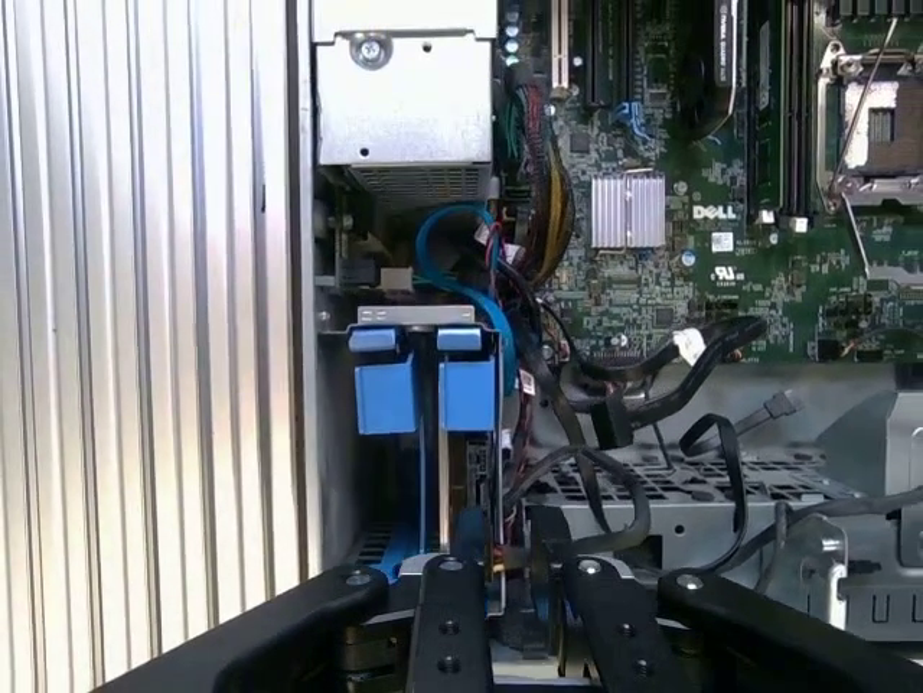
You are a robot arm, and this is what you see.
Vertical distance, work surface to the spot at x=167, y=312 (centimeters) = 0.0
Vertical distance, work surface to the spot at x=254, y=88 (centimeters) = 0.0
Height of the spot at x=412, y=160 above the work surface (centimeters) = 16.0
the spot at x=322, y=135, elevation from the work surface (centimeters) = 16.1
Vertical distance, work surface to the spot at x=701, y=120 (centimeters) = 6.4
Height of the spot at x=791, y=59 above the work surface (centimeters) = 2.2
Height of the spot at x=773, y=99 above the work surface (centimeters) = 3.8
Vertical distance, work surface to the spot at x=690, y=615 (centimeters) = 26.8
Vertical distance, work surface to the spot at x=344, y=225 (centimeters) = 13.5
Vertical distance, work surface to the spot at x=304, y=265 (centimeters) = 16.4
